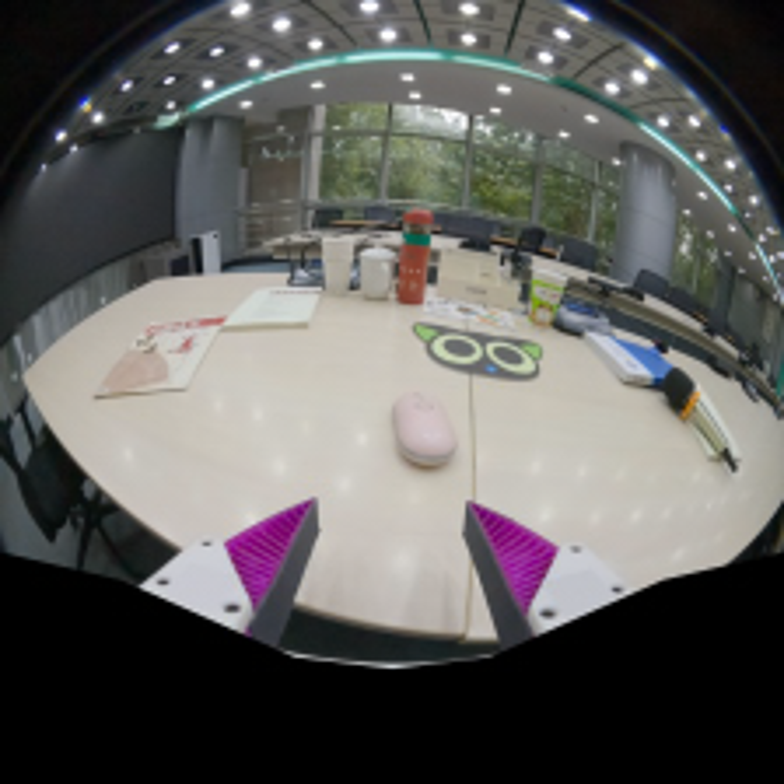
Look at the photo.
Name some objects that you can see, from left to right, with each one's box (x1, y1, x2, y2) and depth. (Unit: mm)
1. red and white booklet: [94, 315, 224, 399]; 413 mm
2. white notebook: [224, 287, 322, 329]; 600 mm
3. white cup: [322, 238, 354, 298]; 644 mm
4. white mug: [360, 248, 396, 298]; 637 mm
5. pink computer mouse: [392, 392, 458, 466]; 284 mm
6. red bottle: [399, 210, 434, 304]; 587 mm
7. cartoon cat mouse pad: [413, 322, 542, 382]; 496 mm
8. beige box: [438, 248, 522, 308]; 747 mm
9. black office chair: [500, 228, 546, 270]; 2751 mm
10. blue book: [584, 332, 672, 388]; 499 mm

